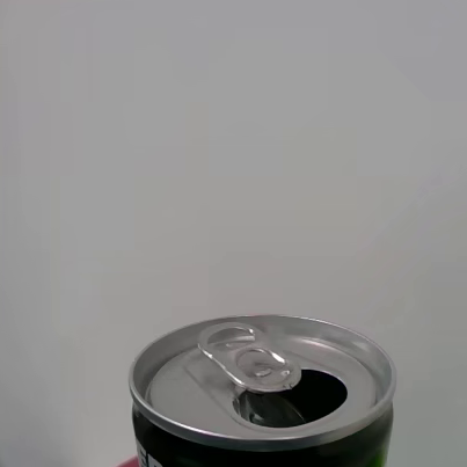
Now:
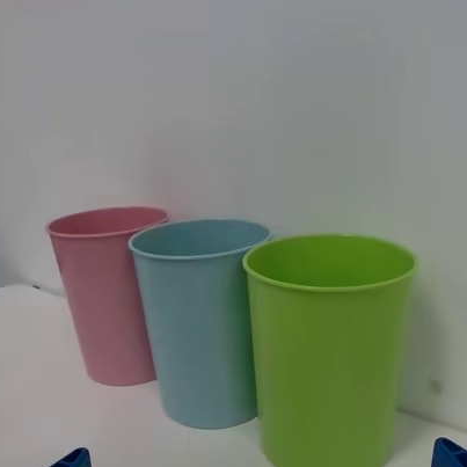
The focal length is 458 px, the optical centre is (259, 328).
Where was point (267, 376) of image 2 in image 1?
out of view
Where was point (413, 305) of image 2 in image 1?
out of view
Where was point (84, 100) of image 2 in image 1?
[147, 315]
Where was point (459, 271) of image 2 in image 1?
out of view
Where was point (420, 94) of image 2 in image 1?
out of view
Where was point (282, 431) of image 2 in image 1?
out of view
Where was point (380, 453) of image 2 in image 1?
out of view
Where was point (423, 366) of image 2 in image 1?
out of view
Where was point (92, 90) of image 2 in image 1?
[155, 305]
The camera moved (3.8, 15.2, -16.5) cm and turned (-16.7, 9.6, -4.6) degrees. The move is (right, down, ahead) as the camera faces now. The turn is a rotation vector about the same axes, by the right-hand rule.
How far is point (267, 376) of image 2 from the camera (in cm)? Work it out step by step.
Match in image 1: out of view, so can't triangulate
Depth ≈ 45.2 cm
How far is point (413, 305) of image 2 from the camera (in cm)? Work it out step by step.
Match in image 1: out of view, so can't triangulate
Depth ≈ 52.0 cm
